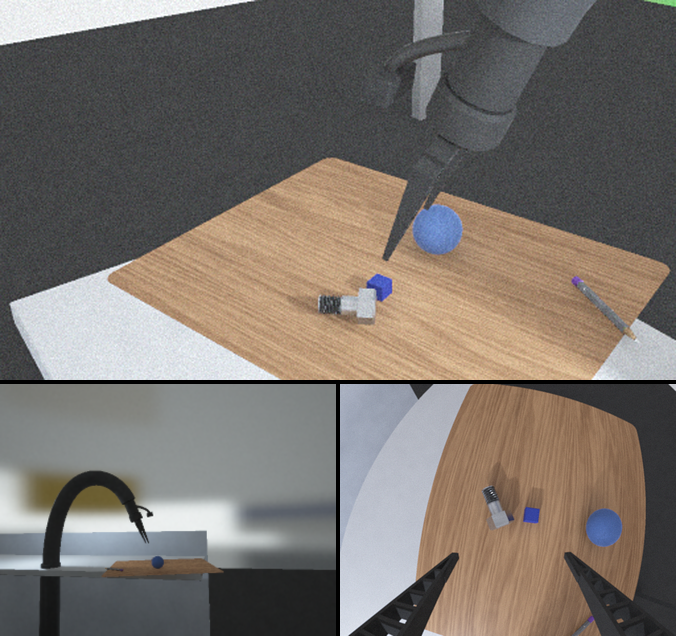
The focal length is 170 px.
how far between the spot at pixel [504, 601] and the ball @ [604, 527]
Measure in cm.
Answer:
Around 17.8 centimetres.
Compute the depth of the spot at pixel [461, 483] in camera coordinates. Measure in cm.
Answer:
Around 24.6 centimetres.
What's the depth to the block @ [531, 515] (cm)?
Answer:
Around 22.3 centimetres.
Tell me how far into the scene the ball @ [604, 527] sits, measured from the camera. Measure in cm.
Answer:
Around 19.1 centimetres.
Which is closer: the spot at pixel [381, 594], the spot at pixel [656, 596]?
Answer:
The spot at pixel [381, 594].
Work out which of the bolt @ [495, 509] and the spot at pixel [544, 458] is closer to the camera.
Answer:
The bolt @ [495, 509].
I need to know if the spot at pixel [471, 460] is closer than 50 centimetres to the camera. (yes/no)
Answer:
Yes.
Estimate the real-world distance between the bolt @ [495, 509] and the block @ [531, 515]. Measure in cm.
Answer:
Around 4.8 centimetres.
